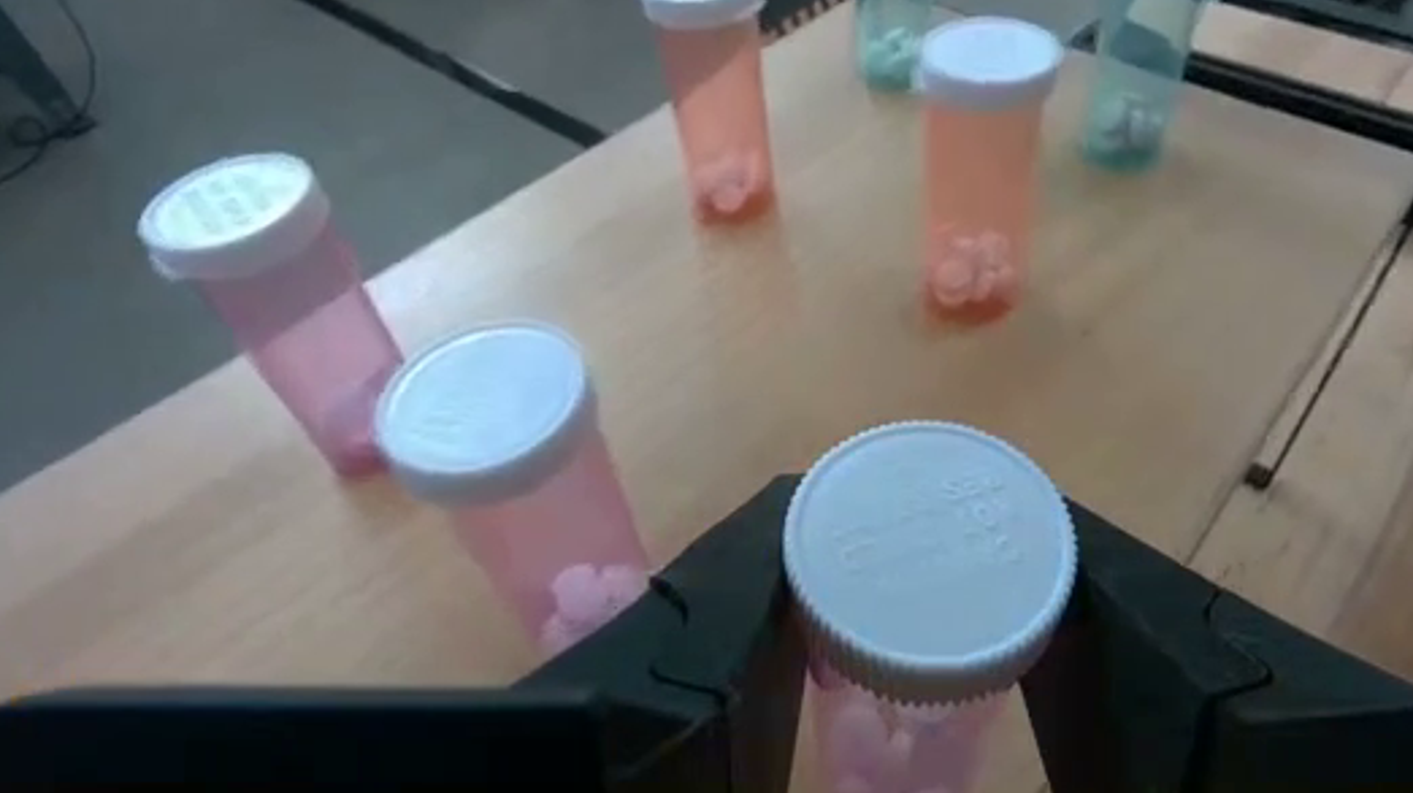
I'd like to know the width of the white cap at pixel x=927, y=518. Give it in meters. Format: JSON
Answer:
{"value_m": 0.026}
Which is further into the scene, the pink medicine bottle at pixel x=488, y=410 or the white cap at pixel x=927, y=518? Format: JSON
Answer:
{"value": "pink medicine bottle"}
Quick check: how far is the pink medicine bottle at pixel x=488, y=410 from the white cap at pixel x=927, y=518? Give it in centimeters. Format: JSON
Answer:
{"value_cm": 6.0}
